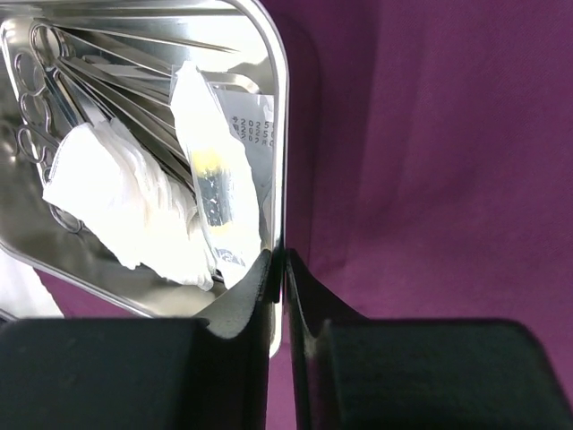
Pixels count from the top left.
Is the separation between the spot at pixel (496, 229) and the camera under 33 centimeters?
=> Yes
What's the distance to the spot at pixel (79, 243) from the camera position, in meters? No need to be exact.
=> 0.25 meters.
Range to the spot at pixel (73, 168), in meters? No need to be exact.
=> About 0.17 meters.
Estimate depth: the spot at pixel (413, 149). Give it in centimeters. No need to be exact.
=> 14 centimeters or so.
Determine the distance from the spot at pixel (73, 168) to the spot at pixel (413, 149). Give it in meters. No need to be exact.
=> Approximately 0.16 meters.
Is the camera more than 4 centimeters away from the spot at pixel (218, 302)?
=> Yes
